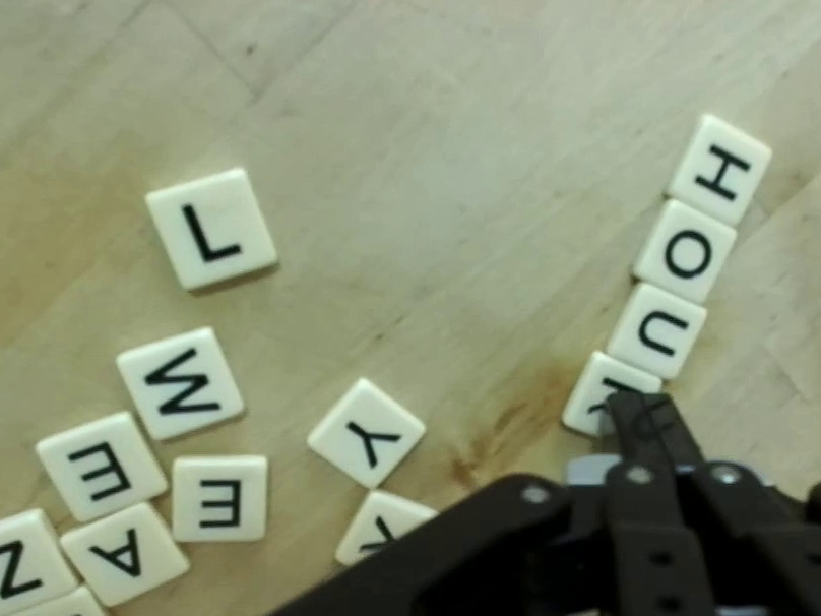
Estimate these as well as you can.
Width across the white tile at column 176, row 374, please. Tell me briefly. About 19 millimetres.
